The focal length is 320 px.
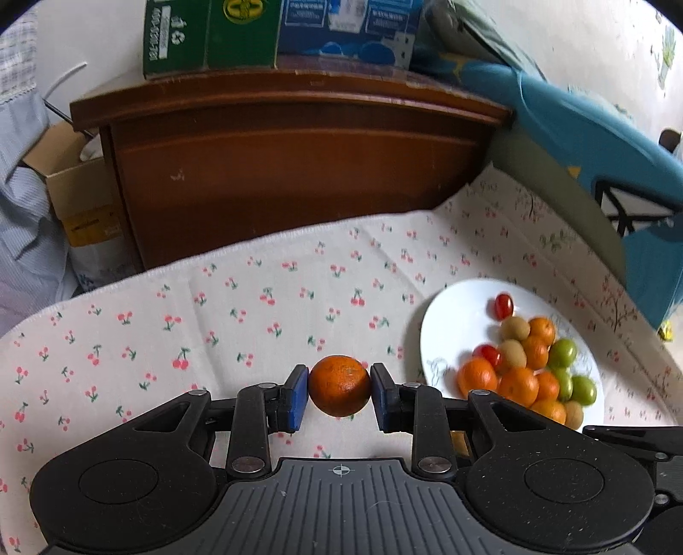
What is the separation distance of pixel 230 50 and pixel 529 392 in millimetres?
357

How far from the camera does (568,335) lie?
10.92 inches

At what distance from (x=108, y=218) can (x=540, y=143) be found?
1.970ft

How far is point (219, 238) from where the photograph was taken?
33.7 cm

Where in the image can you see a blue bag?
[598,141]

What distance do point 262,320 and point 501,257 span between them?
290mm

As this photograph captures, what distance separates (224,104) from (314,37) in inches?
12.23

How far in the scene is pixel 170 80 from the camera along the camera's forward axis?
7.24 inches

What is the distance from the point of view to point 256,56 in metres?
0.202

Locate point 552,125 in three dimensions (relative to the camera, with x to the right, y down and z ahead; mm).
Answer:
(252, -204, 281)

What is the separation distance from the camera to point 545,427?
0.068 metres

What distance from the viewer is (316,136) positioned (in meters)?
0.290

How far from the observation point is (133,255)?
0.308 m

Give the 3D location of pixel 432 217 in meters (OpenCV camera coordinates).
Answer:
(0.116, -0.100, 0.390)

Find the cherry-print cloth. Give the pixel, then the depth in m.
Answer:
(213, 324), 0.235 m

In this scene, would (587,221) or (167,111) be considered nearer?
(167,111)

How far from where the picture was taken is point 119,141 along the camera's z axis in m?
0.211

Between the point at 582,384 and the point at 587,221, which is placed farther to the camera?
the point at 587,221

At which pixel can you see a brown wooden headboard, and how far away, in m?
[290,170], 0.310 m

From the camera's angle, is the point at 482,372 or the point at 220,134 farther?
the point at 220,134
